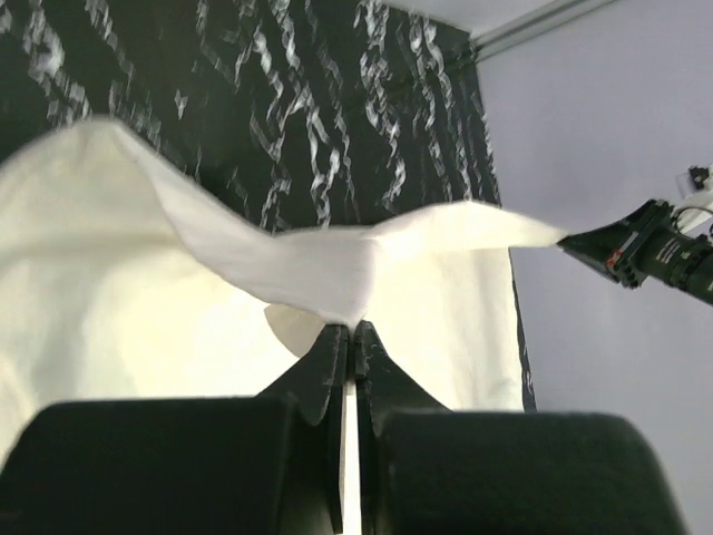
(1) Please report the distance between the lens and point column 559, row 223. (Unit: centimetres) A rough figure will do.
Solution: Roughly 71 centimetres from the viewpoint.
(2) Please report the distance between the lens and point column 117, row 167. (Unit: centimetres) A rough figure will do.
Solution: Roughly 25 centimetres from the viewpoint.
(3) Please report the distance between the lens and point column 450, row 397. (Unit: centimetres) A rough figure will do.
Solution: Roughly 56 centimetres from the viewpoint.
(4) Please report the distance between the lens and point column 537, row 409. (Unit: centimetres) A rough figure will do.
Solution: Roughly 76 centimetres from the viewpoint.
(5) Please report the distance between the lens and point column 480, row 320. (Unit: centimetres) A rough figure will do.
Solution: Roughly 63 centimetres from the viewpoint.
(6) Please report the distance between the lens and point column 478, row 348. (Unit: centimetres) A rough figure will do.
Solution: Roughly 62 centimetres from the viewpoint.
